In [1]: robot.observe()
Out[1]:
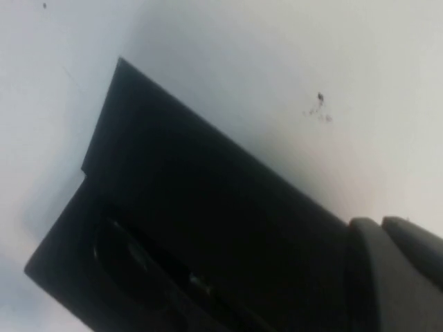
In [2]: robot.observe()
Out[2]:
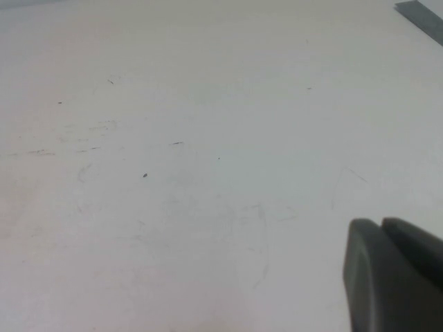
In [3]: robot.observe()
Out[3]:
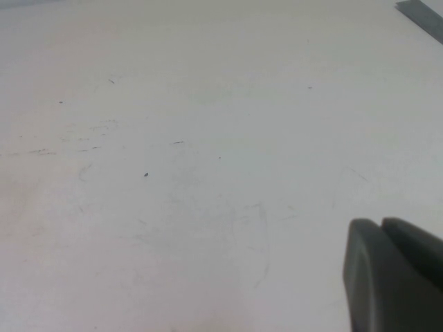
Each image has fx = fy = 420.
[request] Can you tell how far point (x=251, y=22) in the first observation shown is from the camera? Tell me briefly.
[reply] Roughly 26 cm from the viewpoint.
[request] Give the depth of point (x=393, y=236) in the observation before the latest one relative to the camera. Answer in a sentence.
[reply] It's roughly 10 cm from the lens.
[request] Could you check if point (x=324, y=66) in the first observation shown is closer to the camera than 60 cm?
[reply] Yep.
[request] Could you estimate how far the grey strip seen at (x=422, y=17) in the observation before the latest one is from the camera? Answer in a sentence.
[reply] It's 56 cm away.
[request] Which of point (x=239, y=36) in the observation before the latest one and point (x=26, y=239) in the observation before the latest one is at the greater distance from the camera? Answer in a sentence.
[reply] Point (x=239, y=36) in the observation before the latest one is further away.
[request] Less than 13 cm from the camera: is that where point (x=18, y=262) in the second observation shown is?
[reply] Nope.
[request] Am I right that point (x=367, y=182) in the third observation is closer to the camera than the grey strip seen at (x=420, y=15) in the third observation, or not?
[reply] Yep.
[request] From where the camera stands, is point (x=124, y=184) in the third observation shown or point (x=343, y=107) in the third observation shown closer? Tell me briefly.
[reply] Point (x=124, y=184) in the third observation shown, it seems.
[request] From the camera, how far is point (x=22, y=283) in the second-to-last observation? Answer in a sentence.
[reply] Point (x=22, y=283) in the second-to-last observation sits about 29 cm away.
